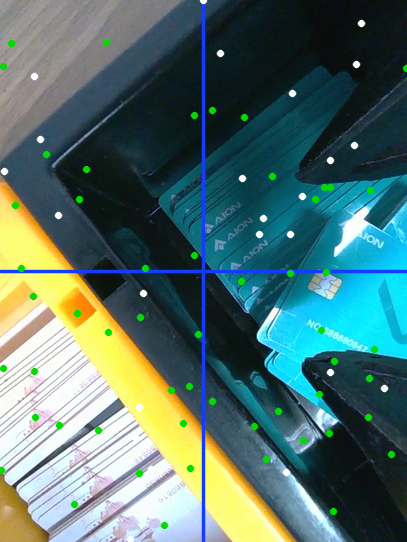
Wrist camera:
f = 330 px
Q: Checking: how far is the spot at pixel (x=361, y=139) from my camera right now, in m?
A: approximately 0.069 meters
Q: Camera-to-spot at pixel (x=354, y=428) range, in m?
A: approximately 0.063 meters
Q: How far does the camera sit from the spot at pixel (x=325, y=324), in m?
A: approximately 0.110 meters
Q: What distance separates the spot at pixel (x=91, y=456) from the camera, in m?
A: approximately 0.140 meters
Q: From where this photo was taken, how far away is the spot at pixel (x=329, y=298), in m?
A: approximately 0.110 meters
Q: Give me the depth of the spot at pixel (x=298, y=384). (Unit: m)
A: approximately 0.116 meters
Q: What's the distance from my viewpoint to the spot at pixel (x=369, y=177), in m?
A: approximately 0.096 meters
